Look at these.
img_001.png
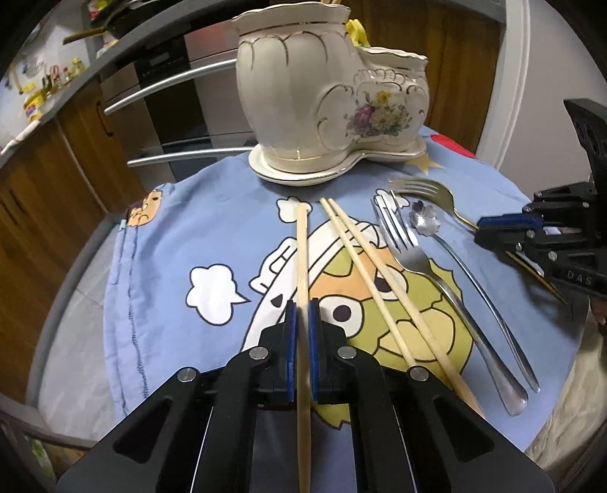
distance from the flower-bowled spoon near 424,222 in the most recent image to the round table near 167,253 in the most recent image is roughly 19.6 cm
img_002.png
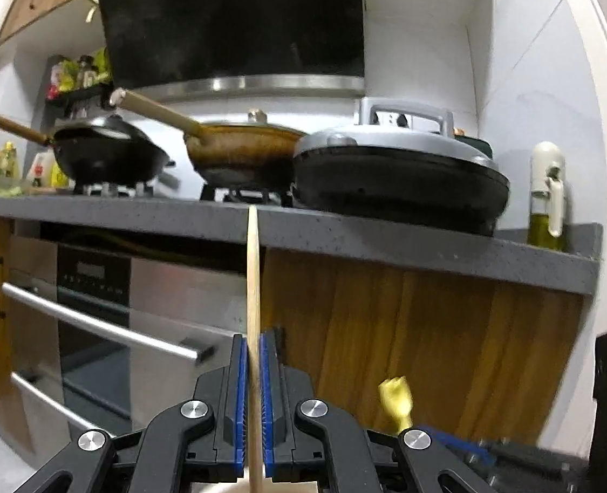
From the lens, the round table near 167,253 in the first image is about 15.6 cm away.
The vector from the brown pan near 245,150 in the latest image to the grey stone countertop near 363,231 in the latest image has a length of 34.0 cm.
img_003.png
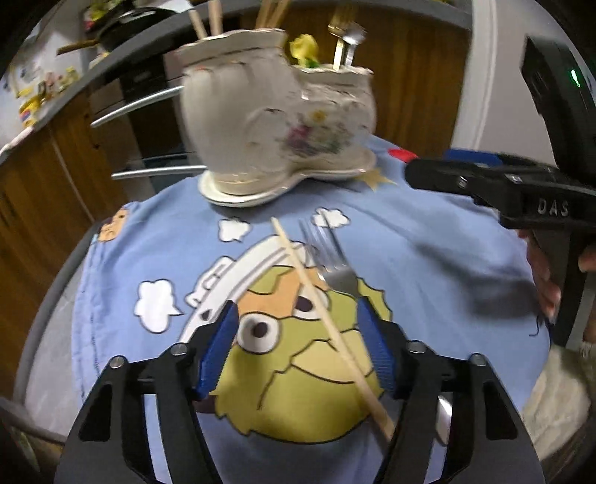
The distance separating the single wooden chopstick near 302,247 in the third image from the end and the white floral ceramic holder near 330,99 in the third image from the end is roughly 10.1 cm.
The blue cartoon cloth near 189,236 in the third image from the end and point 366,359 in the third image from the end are 15.4 cm apart.
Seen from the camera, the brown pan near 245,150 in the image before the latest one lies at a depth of 59.6 cm.
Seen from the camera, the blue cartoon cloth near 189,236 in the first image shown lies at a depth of 16.7 cm.
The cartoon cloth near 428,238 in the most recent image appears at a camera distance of 17.2 cm.
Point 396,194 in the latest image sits 21.3 cm from the camera.
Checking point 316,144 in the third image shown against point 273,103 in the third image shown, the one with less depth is point 273,103 in the third image shown.
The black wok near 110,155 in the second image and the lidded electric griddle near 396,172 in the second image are 75.3 cm apart.
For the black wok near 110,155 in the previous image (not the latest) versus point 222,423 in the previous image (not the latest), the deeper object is the black wok near 110,155 in the previous image (not the latest).
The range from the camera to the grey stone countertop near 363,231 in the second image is 35.1 cm.
